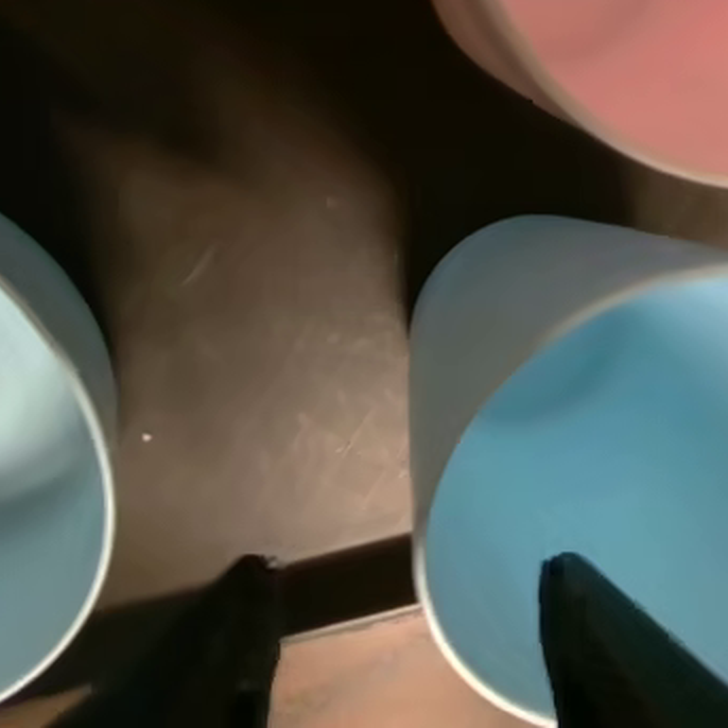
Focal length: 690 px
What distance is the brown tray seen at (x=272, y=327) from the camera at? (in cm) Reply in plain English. Looks like 16.3cm.
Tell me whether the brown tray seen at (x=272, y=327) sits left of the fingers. yes
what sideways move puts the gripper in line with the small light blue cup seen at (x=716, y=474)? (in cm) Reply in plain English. Something like 5.7cm right.
